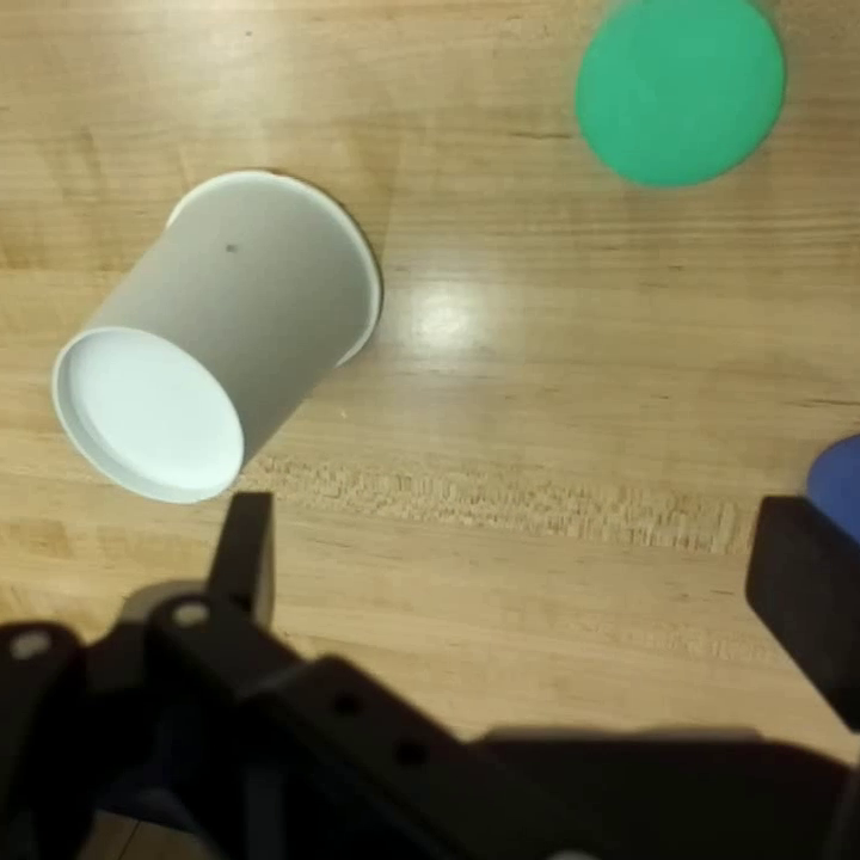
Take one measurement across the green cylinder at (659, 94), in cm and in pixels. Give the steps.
Physical size ≈ 3.7 cm
Endpoints: (573, 94), (784, 94)
Size in pixels = 784 − 573 = 211 px
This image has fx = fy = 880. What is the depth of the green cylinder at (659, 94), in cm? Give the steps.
Distance from the camera = focal length × physical size ÷ size in pixels = 880 × 3.7 ÷ 211 = 15.4 cm
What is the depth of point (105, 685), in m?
0.109
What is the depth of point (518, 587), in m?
0.345
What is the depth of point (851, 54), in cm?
21.5
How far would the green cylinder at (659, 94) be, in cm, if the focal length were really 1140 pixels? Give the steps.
Distance from the camera = focal length × physical size ÷ size in pixels = 1140 × 3.7 ÷ 211 = 20.0 cm
